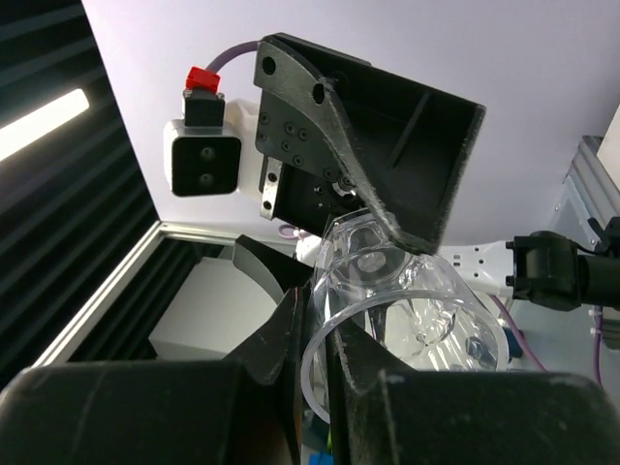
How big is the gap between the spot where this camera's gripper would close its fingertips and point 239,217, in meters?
0.83

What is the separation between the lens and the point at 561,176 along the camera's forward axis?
70.0 cm

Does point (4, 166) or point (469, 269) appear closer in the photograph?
point (469, 269)

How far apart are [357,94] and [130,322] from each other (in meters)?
3.21

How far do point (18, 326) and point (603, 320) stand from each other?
2.73 meters

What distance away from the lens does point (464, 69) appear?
61.5cm

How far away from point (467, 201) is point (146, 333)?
3060 mm

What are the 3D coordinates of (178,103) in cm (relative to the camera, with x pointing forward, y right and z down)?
(77.5, -28.5, -27.7)

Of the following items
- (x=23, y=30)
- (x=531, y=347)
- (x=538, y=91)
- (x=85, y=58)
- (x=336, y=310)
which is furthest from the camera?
(x=85, y=58)

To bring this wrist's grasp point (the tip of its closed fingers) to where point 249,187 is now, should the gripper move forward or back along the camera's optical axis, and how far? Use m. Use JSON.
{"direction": "forward", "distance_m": 0.095}

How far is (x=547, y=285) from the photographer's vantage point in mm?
441

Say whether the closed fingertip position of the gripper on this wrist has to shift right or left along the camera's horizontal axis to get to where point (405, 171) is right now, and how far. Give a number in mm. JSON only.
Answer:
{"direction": "right", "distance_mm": 33}

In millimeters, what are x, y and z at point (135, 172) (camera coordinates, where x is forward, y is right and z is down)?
(2869, -1384, -497)

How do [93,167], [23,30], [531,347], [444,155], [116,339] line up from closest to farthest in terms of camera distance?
[444,155] < [531,347] < [23,30] < [93,167] < [116,339]

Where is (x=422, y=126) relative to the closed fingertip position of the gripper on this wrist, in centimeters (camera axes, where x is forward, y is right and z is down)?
(0.7, 4.5, -6.4)

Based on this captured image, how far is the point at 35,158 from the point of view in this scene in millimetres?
2071

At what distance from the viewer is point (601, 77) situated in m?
0.58

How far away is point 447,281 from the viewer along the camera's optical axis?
11.5 cm

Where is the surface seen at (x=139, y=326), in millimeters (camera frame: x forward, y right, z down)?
(3044, -1437, 711)

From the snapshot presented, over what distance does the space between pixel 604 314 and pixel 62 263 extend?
2.67 metres

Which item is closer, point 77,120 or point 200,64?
point 200,64

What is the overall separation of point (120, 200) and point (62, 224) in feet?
1.69

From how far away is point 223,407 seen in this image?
0.103 ft

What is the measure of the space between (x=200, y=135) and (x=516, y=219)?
2.437 ft

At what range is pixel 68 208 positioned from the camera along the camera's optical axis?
236.3 cm

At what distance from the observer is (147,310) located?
123.65 inches

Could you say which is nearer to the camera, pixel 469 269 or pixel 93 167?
pixel 469 269
